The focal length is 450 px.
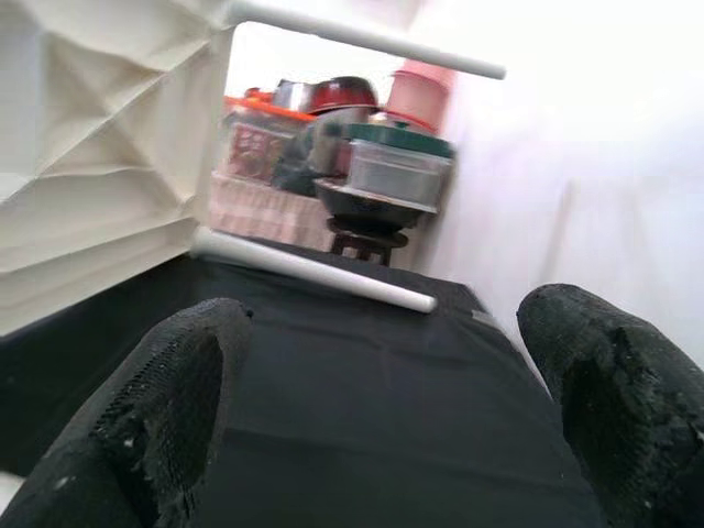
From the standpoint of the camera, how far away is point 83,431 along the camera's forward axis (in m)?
0.061

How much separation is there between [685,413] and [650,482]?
0.011m

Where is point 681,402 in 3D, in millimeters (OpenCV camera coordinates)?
(45, 19, 61)

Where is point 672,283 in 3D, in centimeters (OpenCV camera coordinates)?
(31.0, 2.4, 43.0)

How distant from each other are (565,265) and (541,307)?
593 mm

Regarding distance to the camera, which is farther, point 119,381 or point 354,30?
point 354,30

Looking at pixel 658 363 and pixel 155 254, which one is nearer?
pixel 658 363

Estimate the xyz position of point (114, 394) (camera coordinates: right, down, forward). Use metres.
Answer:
(-0.034, 0.020, 0.064)

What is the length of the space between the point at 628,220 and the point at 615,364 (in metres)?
0.529

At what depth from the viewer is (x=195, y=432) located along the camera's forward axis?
7.2 centimetres

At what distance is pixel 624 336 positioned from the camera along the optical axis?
0.070 m

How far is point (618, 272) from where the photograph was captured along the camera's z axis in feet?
1.682

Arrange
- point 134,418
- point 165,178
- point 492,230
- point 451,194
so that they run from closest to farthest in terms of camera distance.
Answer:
point 134,418 < point 165,178 < point 492,230 < point 451,194

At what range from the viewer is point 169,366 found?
6.9cm

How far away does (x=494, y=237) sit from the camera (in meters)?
0.893

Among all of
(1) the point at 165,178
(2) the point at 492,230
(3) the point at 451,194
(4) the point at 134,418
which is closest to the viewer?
(4) the point at 134,418

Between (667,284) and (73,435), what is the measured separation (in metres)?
0.511

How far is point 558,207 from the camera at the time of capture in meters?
0.682

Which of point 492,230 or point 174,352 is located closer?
point 174,352

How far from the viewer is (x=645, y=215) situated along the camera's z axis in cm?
49.0

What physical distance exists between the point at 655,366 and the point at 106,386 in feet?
0.264

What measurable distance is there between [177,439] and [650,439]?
0.069 meters

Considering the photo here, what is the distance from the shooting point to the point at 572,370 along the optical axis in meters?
0.081
